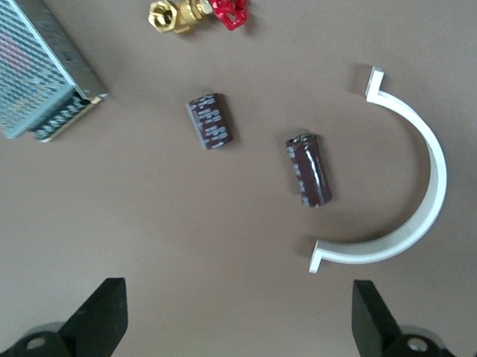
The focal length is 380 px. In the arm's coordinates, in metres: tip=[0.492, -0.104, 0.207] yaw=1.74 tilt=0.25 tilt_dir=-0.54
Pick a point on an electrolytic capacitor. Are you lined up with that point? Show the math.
Electrolytic capacitor: at (303, 148)
Where the gripper would land: (289, 158)
Offset right in the image ≈ 0.015 m
Offset up in the image ≈ 0.016 m
Image right, in the arm's axes = (cos(yaw), sin(yaw)) = (cos(1.74), sin(1.74)) = (-0.168, 0.986)
Image up, in the arm's axes = (-sin(yaw), cos(yaw)) = (-0.986, -0.168)
Move = offset right × image right + offset up × image up = 0.015 × (-0.168, 0.986) + 0.016 × (-0.986, -0.168) = (-0.018, 0.012) m
Target = tip + move = (0.492, -0.104) + (-0.018, 0.012) = (0.474, -0.092) m
Length of the move = √((-0.018)² + 0.012²) = 0.022 m
Lined up (within 0.02 m)? 0.022 ≥ 0.02, so no
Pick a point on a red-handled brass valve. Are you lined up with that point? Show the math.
Red-handled brass valve: at (224, 0)
Where the gripper would land: (289, 158)
Offset right in the image ≈ -0.044 m
Offset up in the image ≈ 0.138 m
Image right, in the arm's axes = (cos(yaw), sin(yaw)) = (cos(1.74), sin(1.74)) = (-0.168, 0.986)
Image up, in the arm's axes = (-sin(yaw), cos(yaw)) = (-0.986, -0.168)
Move = offset right × image right + offset up × image up = -0.044 × (-0.168, 0.986) + 0.138 × (-0.986, -0.168) = (-0.129, -0.067) m
Target = tip + move = (0.492, -0.104) + (-0.129, -0.067) = (0.363, -0.171) m
Length of the move = √((-0.129)² + (-0.067)²) = 0.145 m
Lined up (within 0.02 m)? 0.145 ≥ 0.02, so no
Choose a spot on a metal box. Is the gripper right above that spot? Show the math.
Metal box: at (8, 47)
Where the gripper would land: (289, 158)
Offset right in the image ≈ -0.253 m
Offset up in the image ≈ 0.109 m
Image right, in the arm's axes = (cos(yaw), sin(yaw)) = (cos(1.74), sin(1.74)) = (-0.168, 0.986)
Image up, in the arm's axes = (-sin(yaw), cos(yaw)) = (-0.986, -0.168)
Move = offset right × image right + offset up × image up = -0.253 × (-0.168, 0.986) + 0.109 × (-0.986, -0.168) = (-0.065, -0.268) m
Target = tip + move = (0.492, -0.104) + (-0.065, -0.268) = (0.427, -0.372) m
Length of the move = √((-0.065)² + (-0.268)²) = 0.276 m
Lined up (within 0.02 m)? 0.276 ≥ 0.02, so no
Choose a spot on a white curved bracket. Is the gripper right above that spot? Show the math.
White curved bracket: at (375, 250)
Where the gripper would land: (289, 158)
Offset right in the image ≈ 0.082 m
Offset up in the image ≈ -0.083 m
Image right, in the arm's axes = (cos(yaw), sin(yaw)) = (cos(1.74), sin(1.74)) = (-0.168, 0.986)
Image up, in the arm's axes = (-sin(yaw), cos(yaw)) = (-0.986, -0.168)
Move = offset right × image right + offset up × image up = 0.082 × (-0.168, 0.986) + (-0.083) × (-0.986, -0.168) = (0.068, 0.095) m
Target = tip + move = (0.492, -0.104) + (0.068, 0.095) = (0.560, -0.009) m
Length of the move = √(0.068² + 0.095²) = 0.117 m
Lined up (within 0.02 m)? 0.117 ≥ 0.02, so no
